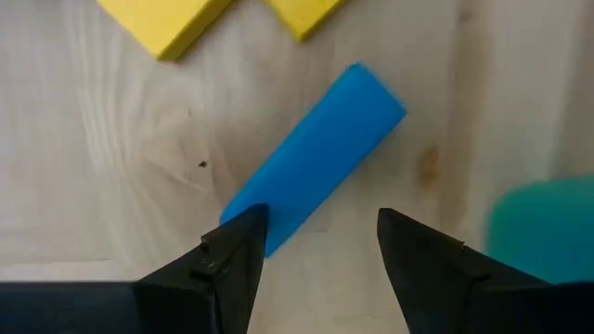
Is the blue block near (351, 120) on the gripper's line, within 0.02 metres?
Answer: no
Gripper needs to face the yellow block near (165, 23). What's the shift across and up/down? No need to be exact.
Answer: left 0.05 metres, up 0.07 metres
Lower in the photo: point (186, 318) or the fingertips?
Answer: point (186, 318)
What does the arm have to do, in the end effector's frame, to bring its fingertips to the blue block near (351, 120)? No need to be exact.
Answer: right 0.01 metres, up 0.04 metres, forward 0.01 metres
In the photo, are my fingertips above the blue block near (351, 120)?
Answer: no
